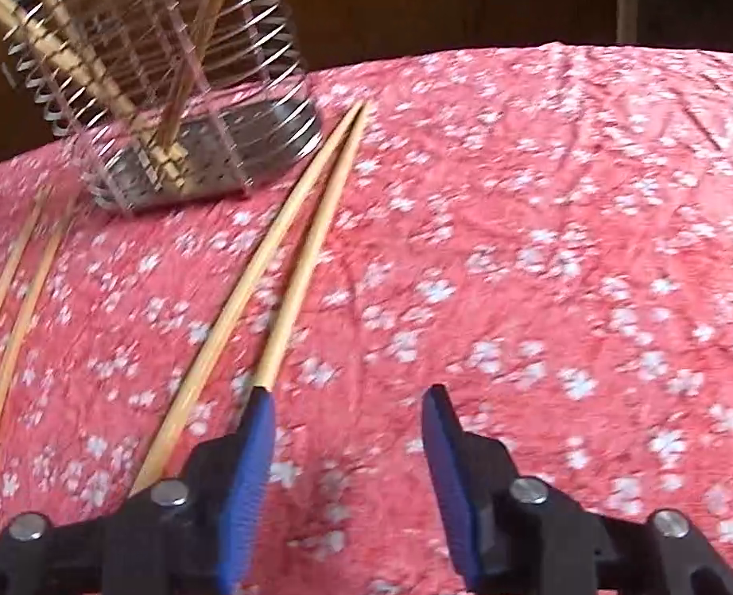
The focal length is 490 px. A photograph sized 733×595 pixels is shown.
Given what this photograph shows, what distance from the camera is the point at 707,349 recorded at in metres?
0.144

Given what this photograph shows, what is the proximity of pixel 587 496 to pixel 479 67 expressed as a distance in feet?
0.900

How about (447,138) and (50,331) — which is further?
(447,138)

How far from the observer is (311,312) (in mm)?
189

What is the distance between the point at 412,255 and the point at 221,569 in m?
0.151

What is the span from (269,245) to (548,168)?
0.137 meters

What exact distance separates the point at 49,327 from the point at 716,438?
290 mm

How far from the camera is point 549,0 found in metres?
1.129

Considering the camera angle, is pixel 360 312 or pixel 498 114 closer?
pixel 360 312

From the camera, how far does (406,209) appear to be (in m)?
0.219

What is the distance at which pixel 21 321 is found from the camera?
0.211 metres

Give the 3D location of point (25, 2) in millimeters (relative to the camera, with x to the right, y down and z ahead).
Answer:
(-1053, -911, 1031)

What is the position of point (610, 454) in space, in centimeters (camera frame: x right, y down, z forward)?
(7.5, 4.9, 13.1)

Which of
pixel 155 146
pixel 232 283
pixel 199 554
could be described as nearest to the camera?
pixel 199 554

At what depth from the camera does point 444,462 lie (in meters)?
0.097

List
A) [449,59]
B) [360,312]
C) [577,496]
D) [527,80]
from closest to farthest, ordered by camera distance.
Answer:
[577,496] < [360,312] < [527,80] < [449,59]

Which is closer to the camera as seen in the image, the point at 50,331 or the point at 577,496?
the point at 577,496

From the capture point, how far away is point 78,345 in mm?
199

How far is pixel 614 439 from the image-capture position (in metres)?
0.134

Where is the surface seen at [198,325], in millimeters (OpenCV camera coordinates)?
(-70, 12, 195)

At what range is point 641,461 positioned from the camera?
0.127 m

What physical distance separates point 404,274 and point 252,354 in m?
0.067

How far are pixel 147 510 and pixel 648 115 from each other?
11.79 inches
